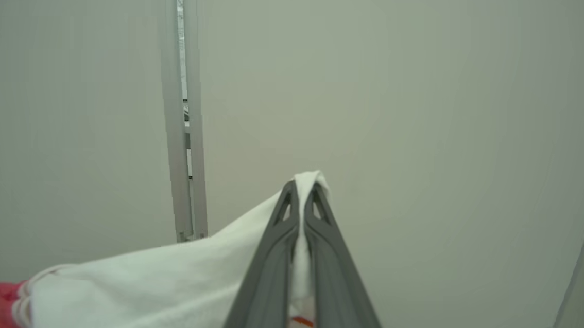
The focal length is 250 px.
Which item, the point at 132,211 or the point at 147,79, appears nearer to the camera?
the point at 147,79

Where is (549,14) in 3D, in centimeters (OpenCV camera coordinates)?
(54.6, -31.8, 51.2)

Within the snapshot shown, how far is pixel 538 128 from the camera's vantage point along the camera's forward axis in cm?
56.5

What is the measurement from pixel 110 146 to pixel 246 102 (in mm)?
337

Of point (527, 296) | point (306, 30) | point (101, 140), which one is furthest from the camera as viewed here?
point (527, 296)

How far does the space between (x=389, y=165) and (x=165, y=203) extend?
21.16 inches

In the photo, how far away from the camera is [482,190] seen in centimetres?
59.4

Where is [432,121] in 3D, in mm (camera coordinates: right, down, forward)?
(313, -94, 563)

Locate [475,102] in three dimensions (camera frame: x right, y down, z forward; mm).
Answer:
(403, -136, 554)

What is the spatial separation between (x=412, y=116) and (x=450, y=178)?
0.175 m

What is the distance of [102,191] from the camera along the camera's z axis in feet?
1.987

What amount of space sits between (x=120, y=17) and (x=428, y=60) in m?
0.664

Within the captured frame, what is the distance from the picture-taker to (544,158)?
22.78 inches

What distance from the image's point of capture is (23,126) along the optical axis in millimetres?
577

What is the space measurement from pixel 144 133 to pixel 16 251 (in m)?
0.508

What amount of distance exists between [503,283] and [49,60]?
1227 mm

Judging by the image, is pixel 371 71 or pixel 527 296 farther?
pixel 527 296

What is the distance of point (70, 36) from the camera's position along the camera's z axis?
0.539 metres

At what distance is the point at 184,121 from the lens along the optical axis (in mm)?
578

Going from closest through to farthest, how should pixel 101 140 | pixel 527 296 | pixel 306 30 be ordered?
pixel 306 30 < pixel 101 140 < pixel 527 296

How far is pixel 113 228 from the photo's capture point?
62.3 cm

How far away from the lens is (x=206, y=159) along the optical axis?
586 millimetres

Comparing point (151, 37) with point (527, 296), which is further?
point (527, 296)
